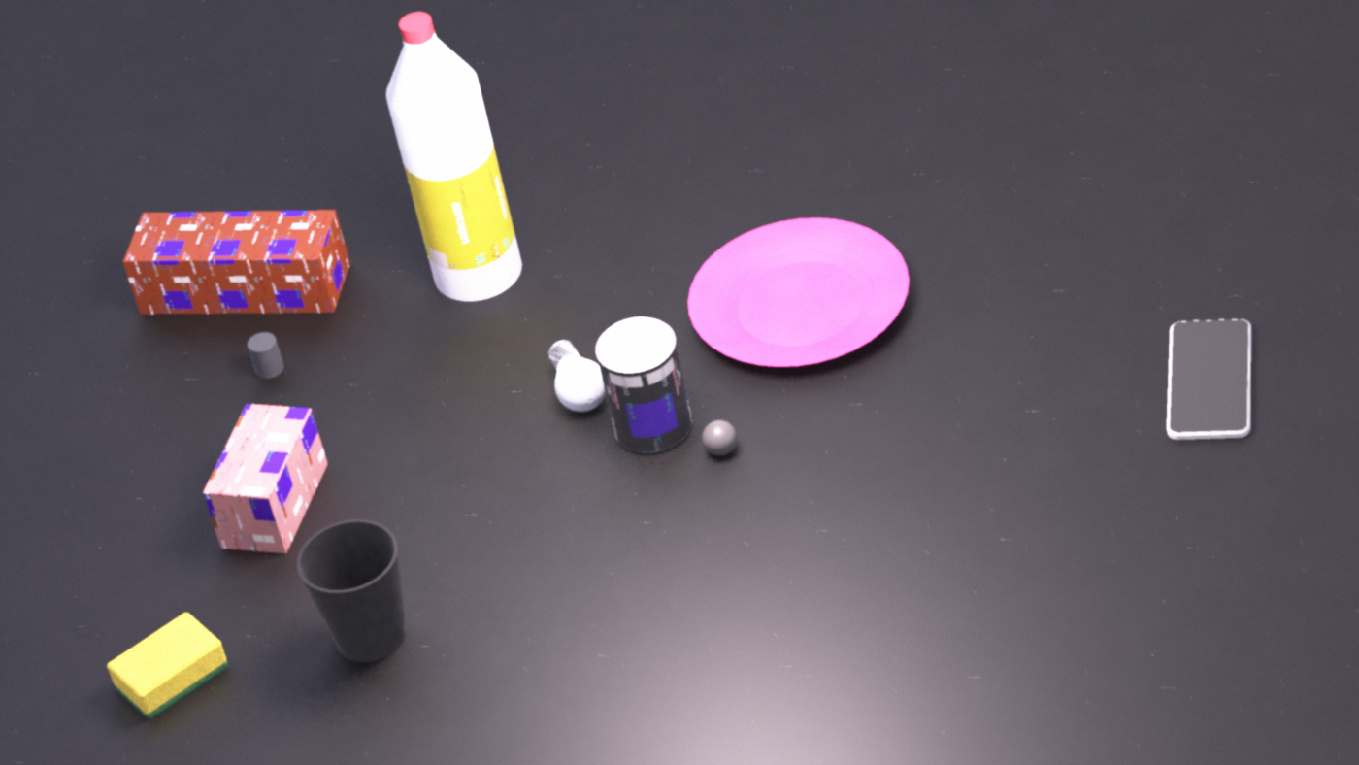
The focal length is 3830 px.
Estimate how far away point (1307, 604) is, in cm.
329.2
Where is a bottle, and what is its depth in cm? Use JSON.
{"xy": [451, 167], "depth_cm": 364.9}
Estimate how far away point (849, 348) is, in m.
3.596
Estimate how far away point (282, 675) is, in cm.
342.1
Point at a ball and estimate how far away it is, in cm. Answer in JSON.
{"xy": [719, 438], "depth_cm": 352.1}
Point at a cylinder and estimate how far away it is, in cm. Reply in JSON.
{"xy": [265, 355], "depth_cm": 370.3}
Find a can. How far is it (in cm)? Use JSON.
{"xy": [644, 384], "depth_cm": 349.8}
